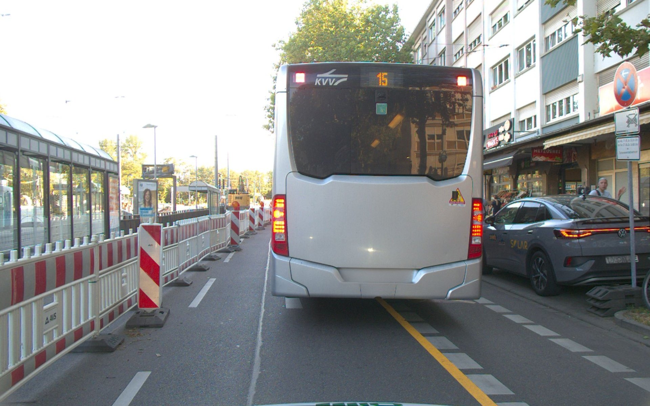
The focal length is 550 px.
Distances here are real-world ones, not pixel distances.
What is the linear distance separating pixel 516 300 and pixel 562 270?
0.86 metres

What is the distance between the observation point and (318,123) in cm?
624

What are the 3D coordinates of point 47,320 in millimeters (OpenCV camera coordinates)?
(-2281, 933, 4415)

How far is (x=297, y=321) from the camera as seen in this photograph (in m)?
6.03

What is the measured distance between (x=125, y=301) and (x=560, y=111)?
19.8 m

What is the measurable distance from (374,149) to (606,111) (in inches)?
452

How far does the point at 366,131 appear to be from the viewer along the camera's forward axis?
20.6 feet

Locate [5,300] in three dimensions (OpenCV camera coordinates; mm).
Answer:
(-2205, 654, 3711)

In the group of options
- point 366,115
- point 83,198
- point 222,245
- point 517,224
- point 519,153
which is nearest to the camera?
point 366,115

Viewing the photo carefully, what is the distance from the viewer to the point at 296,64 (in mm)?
6335

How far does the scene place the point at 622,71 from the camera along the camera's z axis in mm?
7668

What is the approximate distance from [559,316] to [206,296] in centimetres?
520

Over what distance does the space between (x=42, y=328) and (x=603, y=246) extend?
24.7 ft

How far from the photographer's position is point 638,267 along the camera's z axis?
8.28 meters

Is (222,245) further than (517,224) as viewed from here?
Yes

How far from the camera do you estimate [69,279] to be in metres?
4.88

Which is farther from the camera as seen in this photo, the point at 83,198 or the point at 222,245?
the point at 222,245

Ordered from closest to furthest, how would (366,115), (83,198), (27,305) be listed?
(27,305)
(366,115)
(83,198)

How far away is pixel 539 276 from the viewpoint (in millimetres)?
9155

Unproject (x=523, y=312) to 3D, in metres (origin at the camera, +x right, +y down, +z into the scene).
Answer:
(2.77, 1.54, 7.81)

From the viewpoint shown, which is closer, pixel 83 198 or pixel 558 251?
pixel 558 251

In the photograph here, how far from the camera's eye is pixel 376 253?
6247 mm

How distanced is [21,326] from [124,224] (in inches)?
548
